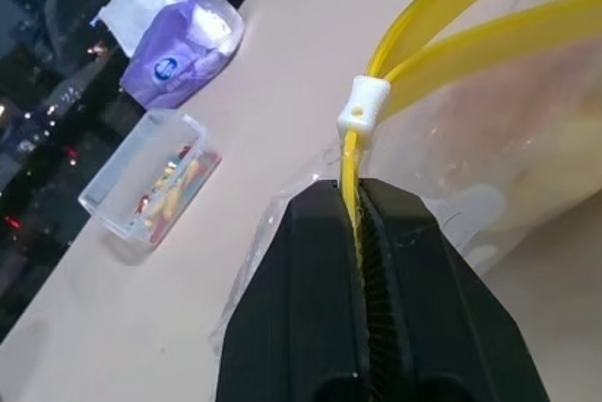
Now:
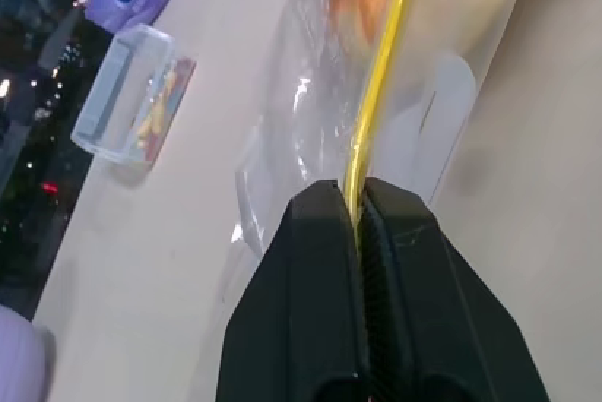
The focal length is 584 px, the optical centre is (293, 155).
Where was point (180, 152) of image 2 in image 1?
[190, 245]
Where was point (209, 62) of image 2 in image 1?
[235, 160]
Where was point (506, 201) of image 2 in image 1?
hidden
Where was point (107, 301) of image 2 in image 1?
[78, 379]
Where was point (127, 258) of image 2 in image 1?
[111, 338]
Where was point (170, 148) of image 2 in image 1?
[179, 236]
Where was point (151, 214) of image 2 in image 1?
[146, 299]
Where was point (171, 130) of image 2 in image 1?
[182, 218]
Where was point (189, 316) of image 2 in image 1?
out of view
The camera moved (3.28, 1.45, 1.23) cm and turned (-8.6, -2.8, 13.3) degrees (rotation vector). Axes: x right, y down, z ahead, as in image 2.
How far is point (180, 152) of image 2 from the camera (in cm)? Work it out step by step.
Same point in image 1: (190, 245)
Lens distortion: small
Without the rotation = (190, 245) rotated by (8.6, 2.8, -13.3) degrees = (233, 175)
Parallax in x = 233 - 180 = 53 px
Pixels from centre = 233 - 293 = -60 px
Depth = (focal length * move right - pixels from centre * move ahead) / parallax = (584 * 3.28 - (-60) * 1.23) / 53 = (1915.52 - (-73.8)) / 53 = 1989.32 / 53 = 37.5 cm
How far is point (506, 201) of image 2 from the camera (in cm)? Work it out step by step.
Same point in image 1: hidden, so can't triangulate
Estimated depth: about 14.5 cm
